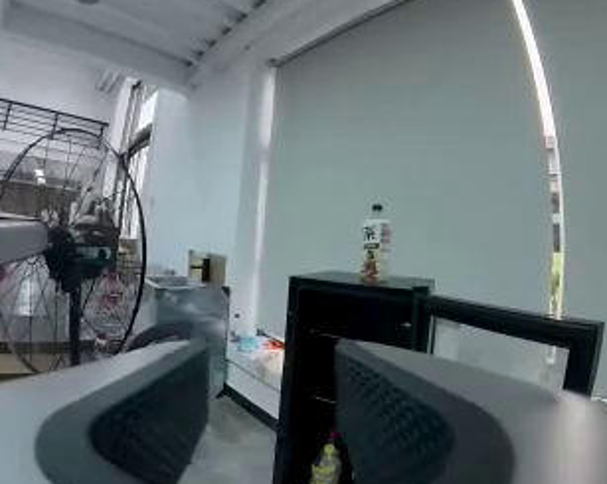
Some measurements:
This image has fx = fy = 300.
Prompt: Please identify which of the surface at (x=414, y=107) and the surface at (x=461, y=346) is nearest the camera.
Response: surface at (x=461, y=346)

Prompt: Please identify which of the surface at (x=333, y=137) and the surface at (x=522, y=76) is nearest the camera.
Response: surface at (x=522, y=76)

Prompt: Please identify which of the surface at (x=80, y=42) and the surface at (x=430, y=0) is nearest the camera.
Response: surface at (x=430, y=0)

Prompt: Could you estimate how far the surface at (x=463, y=6) is from the camera in centimeters?
Response: 148

Prompt: What distance is there between the surface at (x=333, y=137) and the surface at (x=430, y=0) in centimeters?
Response: 125

